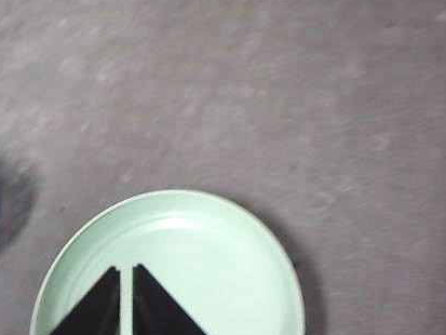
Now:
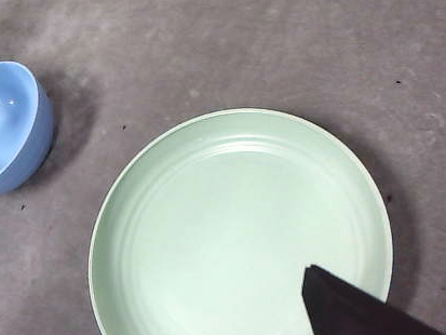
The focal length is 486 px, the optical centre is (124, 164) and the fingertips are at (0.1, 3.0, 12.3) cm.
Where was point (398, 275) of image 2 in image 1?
[310, 331]
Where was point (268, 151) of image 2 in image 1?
[195, 227]
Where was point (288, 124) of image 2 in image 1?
[210, 204]
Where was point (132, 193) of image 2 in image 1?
[71, 270]
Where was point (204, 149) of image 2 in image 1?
[138, 226]
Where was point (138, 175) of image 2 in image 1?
[78, 252]
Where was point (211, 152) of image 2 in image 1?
[144, 229]
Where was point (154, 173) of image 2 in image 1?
[93, 250]
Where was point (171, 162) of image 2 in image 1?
[108, 239]
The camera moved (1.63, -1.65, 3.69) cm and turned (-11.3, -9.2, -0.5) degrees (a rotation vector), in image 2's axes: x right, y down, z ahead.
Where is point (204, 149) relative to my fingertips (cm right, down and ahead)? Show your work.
Same point in image 1: (138, 226)
Lens distortion: small
Without the rotation = (138, 226) rotated by (11.3, 9.2, 0.5) degrees = (217, 130)
Shift in y = 130 - 149 = -19 px
Pixels from centre = 130 - 164 = -34 px
Depth = (focal length * move down - pixels from centre * move ahead) / shift = (486 * (-1.65) - (-34) * 3.69) / (-19) = (-801.9 - (-125.46)) / (-19) = -676.44 / (-19) = 35.6 cm
Right of the camera = (x - centre x) * depth / focal length = (204 - 124) * 35.6 / 486 = 5.9 cm
Down from the camera = (y - centre y) * depth / focal length = (149 - 164) * 35.6 / 486 = -1.1 cm
From the fingertips = (right, down, depth) - fingertips = (5.9, -1.1, 35.6) - (0.1, 3.0, 12.3) = (5.8, -4.1, 23.3) cm
Between the fingers? no
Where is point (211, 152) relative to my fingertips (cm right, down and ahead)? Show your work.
Same point in image 1: (144, 229)
Lens distortion: small
Without the rotation = (144, 229) rotated by (11.3, 9.2, 0.5) degrees = (223, 133)
Shift in y = 133 - 152 = -19 px
Pixels from centre = 133 - 164 = -31 px
Depth = (focal length * move down - pixels from centre * move ahead) / shift = (486 * (-1.65) - (-31) * 3.69) / (-19) = (-801.9 - (-114.39)) / (-19) = -687.51 / (-19) = 36.2 cm
Right of the camera = (x - centre x) * depth / focal length = (211 - 124) * 36.2 / 486 = 6.5 cm
Down from the camera = (y - centre y) * depth / focal length = (152 - 164) * 36.2 / 486 = -0.9 cm
From the fingertips = (right, down, depth) - fingertips = (6.5, -0.9, 36.2) - (0.1, 3.0, 12.3) = (6.4, -3.9, 23.9) cm
Between the fingers? no
